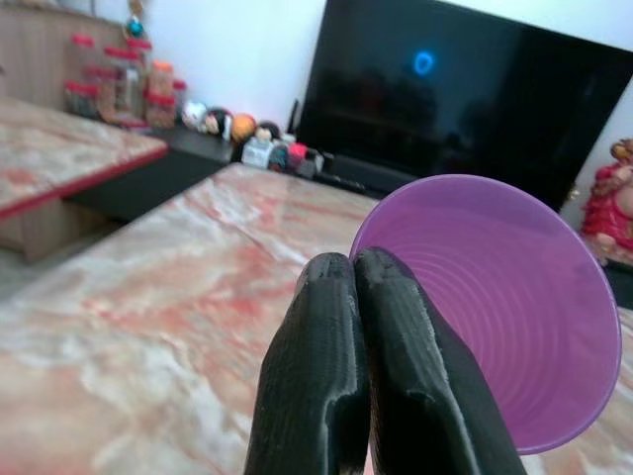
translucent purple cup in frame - Yes
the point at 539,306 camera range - 14 centimeters
